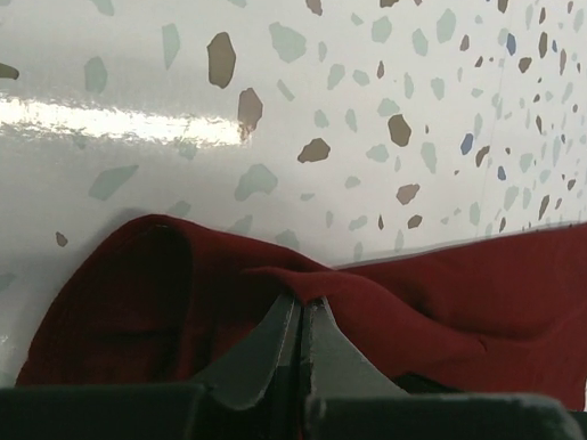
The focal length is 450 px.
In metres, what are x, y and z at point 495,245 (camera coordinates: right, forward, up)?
(0.157, 0.333, -0.020)

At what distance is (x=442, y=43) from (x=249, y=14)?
0.429ft

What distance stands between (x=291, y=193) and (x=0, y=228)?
0.11 meters

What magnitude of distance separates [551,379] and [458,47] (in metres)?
0.38

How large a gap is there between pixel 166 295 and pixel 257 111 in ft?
0.27

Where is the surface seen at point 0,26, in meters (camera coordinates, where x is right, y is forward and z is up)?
(-0.084, 0.134, 0.055)

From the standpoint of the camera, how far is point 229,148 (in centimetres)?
18.5

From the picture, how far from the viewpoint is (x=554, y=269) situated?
1.332 ft

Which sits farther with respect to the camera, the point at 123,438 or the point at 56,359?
the point at 56,359

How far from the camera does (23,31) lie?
0.449ft

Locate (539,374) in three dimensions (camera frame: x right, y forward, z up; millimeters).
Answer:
(251, 430, -158)

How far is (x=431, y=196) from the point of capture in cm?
27.5

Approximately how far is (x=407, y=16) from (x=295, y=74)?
82mm

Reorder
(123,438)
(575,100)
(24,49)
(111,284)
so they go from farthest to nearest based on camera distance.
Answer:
(575,100), (111,284), (24,49), (123,438)

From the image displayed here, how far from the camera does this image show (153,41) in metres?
0.16

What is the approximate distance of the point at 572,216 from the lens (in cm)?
42.7

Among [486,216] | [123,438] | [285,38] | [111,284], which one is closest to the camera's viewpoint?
[123,438]

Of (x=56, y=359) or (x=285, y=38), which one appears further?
(x=285, y=38)

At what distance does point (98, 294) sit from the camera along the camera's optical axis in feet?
0.52

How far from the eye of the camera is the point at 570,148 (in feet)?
1.29

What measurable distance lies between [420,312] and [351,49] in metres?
0.16

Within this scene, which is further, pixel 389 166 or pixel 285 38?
pixel 389 166

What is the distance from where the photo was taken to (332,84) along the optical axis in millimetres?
210
